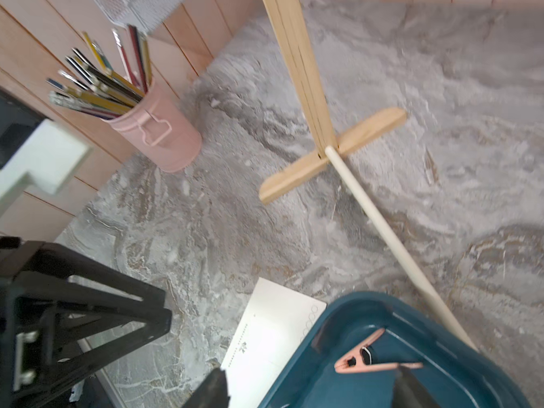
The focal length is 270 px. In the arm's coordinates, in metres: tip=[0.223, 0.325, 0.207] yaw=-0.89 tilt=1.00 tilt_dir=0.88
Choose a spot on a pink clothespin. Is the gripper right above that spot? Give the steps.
Pink clothespin: at (355, 362)
Where the gripper would land: (372, 387)
Offset right in the image ≈ -0.014 m
Offset up in the image ≈ 0.019 m
Image right, in the arm's axes = (cos(yaw), sin(yaw)) = (cos(-0.89), sin(-0.89)) = (0.629, -0.777)
Image up, in the arm's axes = (-sin(yaw), cos(yaw)) = (0.777, 0.629)
Move = offset right × image right + offset up × image up = -0.014 × (0.629, -0.777) + 0.019 × (0.777, 0.629) = (0.006, 0.023) m
New position = tip + move = (0.223, 0.325) + (0.006, 0.023) = (0.229, 0.348) m
Distance to move = √(0.006² + 0.023²) = 0.024 m
Lined up (within 0.02 m)? 0.024 ≥ 0.02, so no
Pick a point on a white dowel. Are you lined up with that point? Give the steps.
White dowel: at (401, 253)
Where the gripper would land: (372, 387)
Offset right in the image ≈ 0.042 m
Offset up in the image ≈ 0.113 m
Image right, in the arm's axes = (cos(yaw), sin(yaw)) = (cos(-0.89), sin(-0.89)) = (0.629, -0.777)
Image up, in the arm's axes = (-sin(yaw), cos(yaw)) = (0.777, 0.629)
Move = offset right × image right + offset up × image up = 0.042 × (0.629, -0.777) + 0.113 × (0.777, 0.629) = (0.114, 0.038) m
New position = tip + move = (0.223, 0.325) + (0.114, 0.038) = (0.337, 0.363) m
Distance to move = √(0.114² + 0.038²) = 0.120 m
Lined up (within 0.02 m)? 0.120 ≥ 0.02, so no
